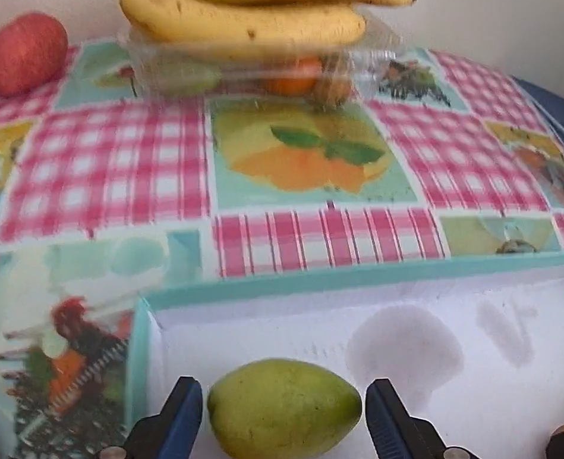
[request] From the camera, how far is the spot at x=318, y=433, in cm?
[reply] roughly 9.5 cm
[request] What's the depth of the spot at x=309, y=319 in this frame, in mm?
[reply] roughly 153 mm
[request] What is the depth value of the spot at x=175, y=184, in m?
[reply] roughly 0.185 m
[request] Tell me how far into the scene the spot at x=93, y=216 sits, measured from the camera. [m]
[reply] roughly 0.168 m
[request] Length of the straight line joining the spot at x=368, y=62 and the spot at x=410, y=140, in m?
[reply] roughly 0.062 m
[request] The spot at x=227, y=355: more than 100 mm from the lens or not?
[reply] yep
